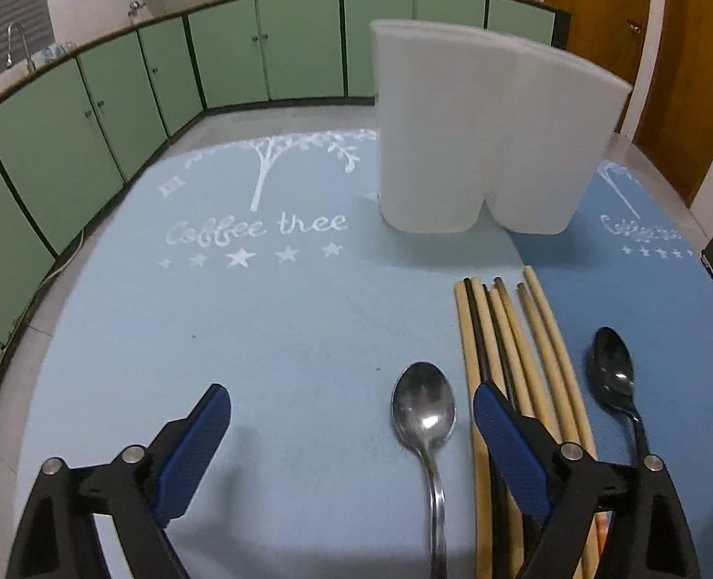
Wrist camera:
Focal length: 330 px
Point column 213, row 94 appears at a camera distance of 164.6 cm.
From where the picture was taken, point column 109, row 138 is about 100.9 cm away.
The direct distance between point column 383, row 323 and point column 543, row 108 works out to 14.1 cm.
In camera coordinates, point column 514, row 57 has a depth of 10.6 cm.
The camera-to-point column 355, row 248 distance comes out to 19.2 cm.
